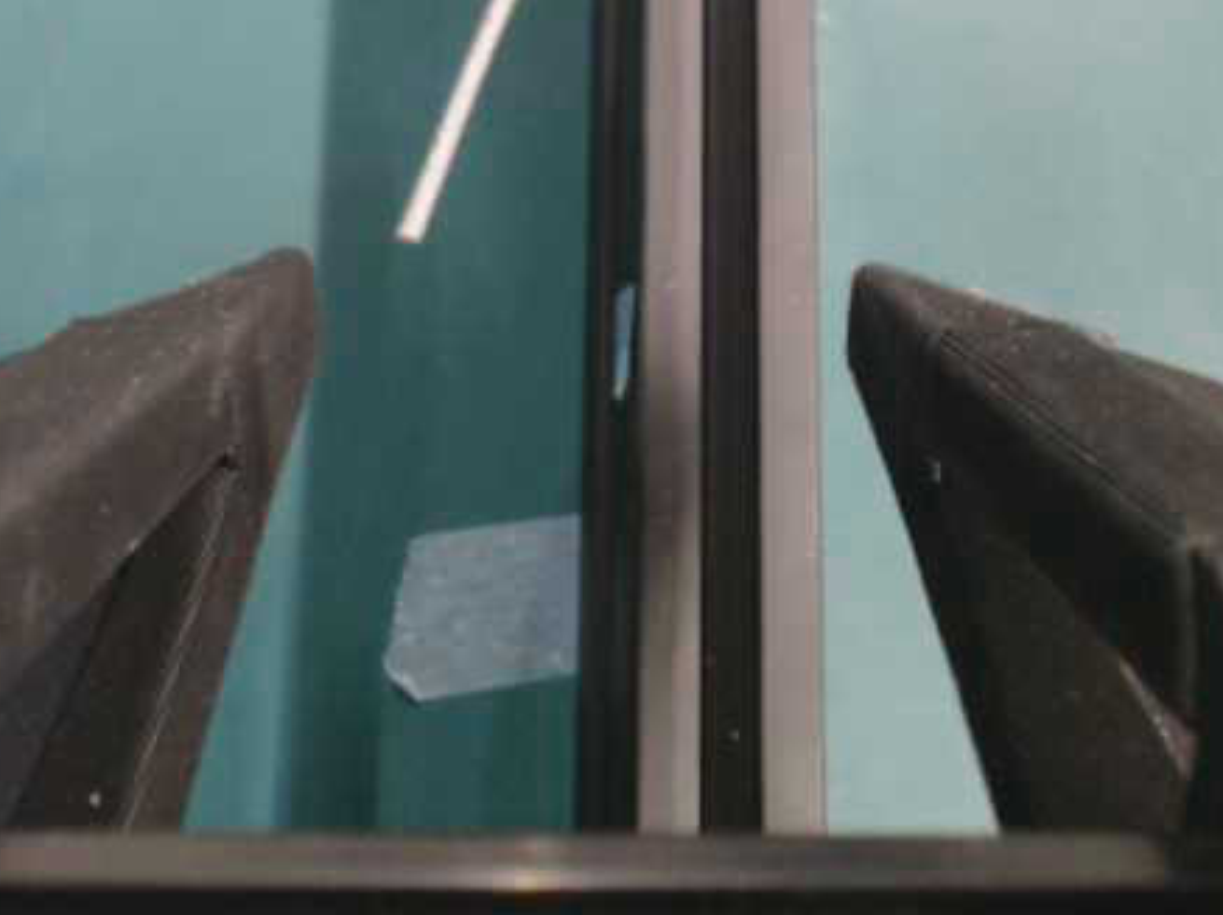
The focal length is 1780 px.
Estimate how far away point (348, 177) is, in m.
0.21
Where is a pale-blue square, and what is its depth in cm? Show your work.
Pixel: (485, 605)
Edge pixels: (471, 526), (493, 690)
Span in the image = √((493 - 471)² + (690 - 526)²) = 165 px
Actual span ≈ 1.8 cm
Depth = focal length · actual span / span in the image = 1780 · 1.8 / 165 = 19.4 cm
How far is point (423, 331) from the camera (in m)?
0.21
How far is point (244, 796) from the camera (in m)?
0.19
